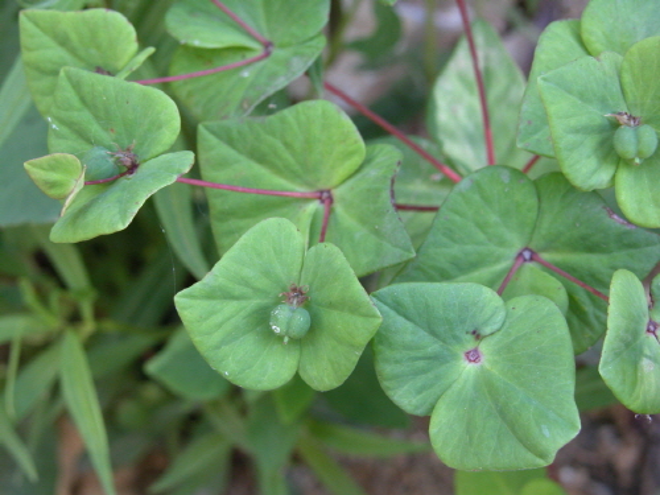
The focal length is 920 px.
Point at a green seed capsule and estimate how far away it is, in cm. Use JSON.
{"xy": [289, 321], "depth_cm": 8.7}
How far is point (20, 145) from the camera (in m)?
0.126
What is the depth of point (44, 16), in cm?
9.8
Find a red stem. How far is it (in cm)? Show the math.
Position in the image: (251, 189)
Opposite edges: (177, 181), (322, 197)
Apparent size = sqrt((322 - 177)^2 + (197 - 181)^2) = 146 px
Actual size: about 1.6 cm
Distance = focal length * actual size / apparent size = 920 * 1.6 / 146 = 10.1 cm
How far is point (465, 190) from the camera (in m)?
0.096
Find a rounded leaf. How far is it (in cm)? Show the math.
Position in the image: (479, 371)
Opposite edges: (376, 292), (566, 440)
Apparent size = sqrt((566 - 376)^2 + (440 - 292)^2) = 241 px
Actual size: about 2.3 cm
Distance = focal length * actual size / apparent size = 920 * 2.3 / 241 = 8.8 cm
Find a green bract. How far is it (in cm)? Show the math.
Position in the image: (306, 169)
Opposite edges: (198, 137), (409, 240)
Apparent size = sqrt((409 - 198)^2 + (240 - 137)^2) = 235 px
Actual size: about 2.6 cm
Distance = focal length * actual size / apparent size = 920 * 2.6 / 235 = 10.2 cm
